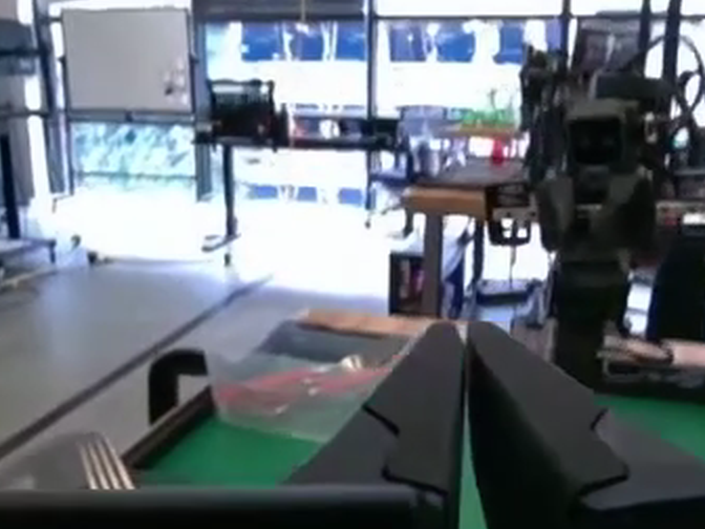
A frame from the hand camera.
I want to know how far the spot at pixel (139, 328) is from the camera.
It's roughly 3.17 metres from the lens.
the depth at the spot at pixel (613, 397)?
Estimated at 0.73 metres.
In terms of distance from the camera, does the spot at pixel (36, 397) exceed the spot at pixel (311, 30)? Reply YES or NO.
NO
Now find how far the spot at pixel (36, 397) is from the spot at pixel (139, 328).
The distance is about 0.68 metres.
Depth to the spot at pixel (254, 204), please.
Close to 4.26 metres.
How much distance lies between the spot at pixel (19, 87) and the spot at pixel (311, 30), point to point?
Roughly 1.75 metres.
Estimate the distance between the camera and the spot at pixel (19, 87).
4.00 metres.
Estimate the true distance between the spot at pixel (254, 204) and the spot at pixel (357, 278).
Just about 0.90 metres.
